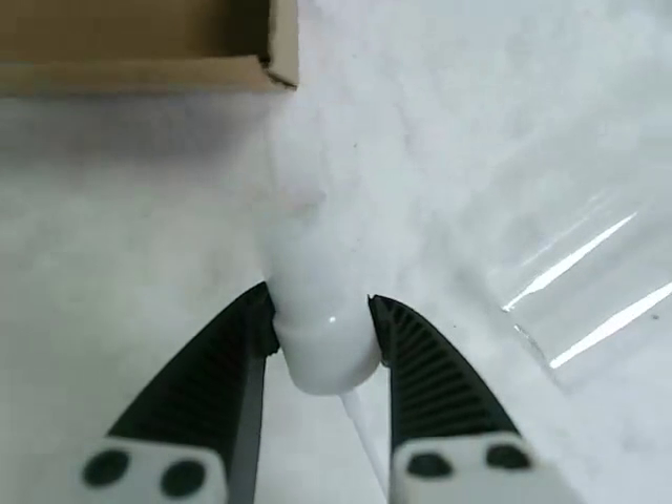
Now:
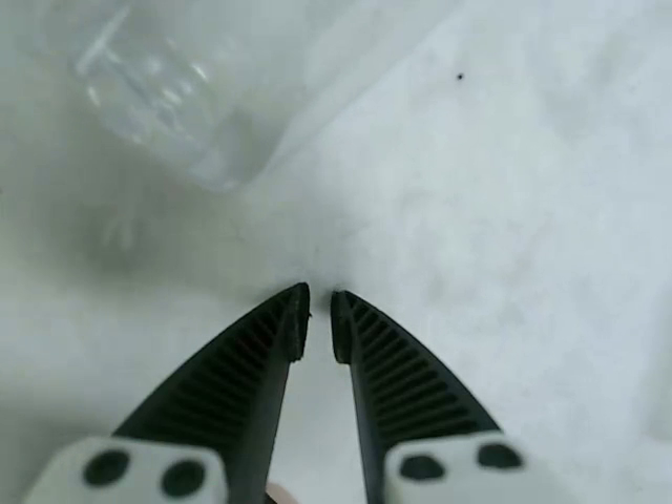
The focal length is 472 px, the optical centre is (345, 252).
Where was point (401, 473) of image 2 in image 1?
on the gripper
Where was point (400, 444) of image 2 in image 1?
on the gripper
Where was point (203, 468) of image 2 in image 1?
on the gripper
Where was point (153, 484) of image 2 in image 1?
on the gripper
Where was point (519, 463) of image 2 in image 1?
on the gripper
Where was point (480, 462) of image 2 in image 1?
on the gripper
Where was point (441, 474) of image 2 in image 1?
on the gripper
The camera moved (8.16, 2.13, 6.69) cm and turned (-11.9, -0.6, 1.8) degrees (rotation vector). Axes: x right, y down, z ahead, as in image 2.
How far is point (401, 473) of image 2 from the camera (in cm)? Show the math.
Match in image 1: it moves with the camera, so can't triangulate
Depth by eye ≈ 7.4 cm
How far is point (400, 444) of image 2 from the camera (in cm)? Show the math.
Match in image 1: it moves with the camera, so can't triangulate
Depth by eye ≈ 8.2 cm
